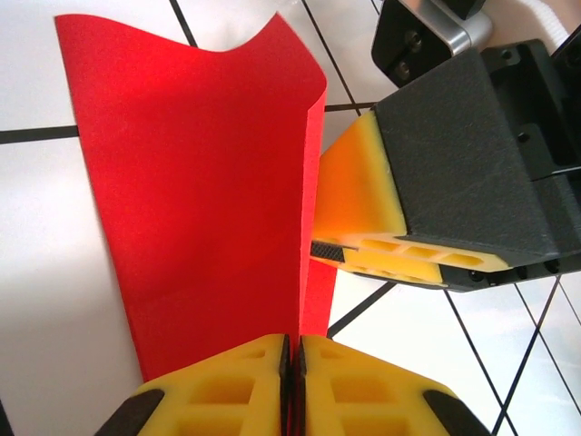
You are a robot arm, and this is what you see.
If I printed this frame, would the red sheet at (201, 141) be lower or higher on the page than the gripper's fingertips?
higher
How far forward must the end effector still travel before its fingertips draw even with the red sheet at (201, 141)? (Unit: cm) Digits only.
7.3
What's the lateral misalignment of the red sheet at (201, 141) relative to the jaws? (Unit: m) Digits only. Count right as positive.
-0.037
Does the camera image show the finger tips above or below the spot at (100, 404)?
above
